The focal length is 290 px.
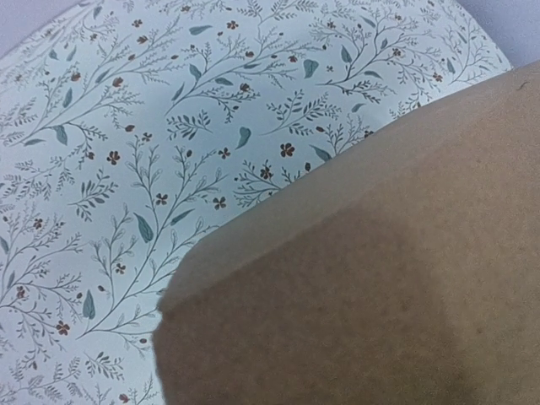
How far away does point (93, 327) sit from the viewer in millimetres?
253

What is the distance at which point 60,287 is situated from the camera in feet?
0.85

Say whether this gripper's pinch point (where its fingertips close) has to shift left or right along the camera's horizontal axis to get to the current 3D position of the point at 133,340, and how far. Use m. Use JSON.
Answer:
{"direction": "left", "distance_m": 0.141}

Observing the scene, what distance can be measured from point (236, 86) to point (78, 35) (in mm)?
277

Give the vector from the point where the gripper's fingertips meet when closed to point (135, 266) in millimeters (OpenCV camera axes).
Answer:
(-138, 18, 180)

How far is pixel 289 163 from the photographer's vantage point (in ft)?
1.02

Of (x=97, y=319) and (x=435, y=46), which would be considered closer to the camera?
(x=97, y=319)

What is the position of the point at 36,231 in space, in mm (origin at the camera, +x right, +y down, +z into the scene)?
(-276, 40, 267)

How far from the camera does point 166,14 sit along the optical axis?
34.3 cm

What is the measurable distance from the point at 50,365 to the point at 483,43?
875 mm

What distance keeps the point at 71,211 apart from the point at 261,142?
23.3 cm

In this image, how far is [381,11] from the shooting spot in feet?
1.26

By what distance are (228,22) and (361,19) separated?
0.670 ft

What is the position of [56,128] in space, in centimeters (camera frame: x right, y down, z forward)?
(-27.0, -8.9, 29.5)

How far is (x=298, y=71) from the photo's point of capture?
0.34m

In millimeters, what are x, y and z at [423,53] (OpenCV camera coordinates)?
(248, -229, 371)

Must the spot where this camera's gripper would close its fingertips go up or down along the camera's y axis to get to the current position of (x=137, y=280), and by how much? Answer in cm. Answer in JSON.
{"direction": "down", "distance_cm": 3.3}

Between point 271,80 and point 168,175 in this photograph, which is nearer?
point 168,175

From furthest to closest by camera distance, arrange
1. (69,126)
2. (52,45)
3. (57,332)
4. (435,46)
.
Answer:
(435,46)
(52,45)
(69,126)
(57,332)

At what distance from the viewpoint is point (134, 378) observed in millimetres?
246

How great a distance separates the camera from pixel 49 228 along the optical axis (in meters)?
0.27

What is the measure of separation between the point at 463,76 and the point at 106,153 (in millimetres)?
538

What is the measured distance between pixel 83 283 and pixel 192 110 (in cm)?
23.2

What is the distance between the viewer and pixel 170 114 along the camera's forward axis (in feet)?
1.02

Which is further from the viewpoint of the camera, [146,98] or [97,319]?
[146,98]

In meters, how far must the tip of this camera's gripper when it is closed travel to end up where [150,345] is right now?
0.23

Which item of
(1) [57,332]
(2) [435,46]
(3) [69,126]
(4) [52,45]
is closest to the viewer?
(1) [57,332]
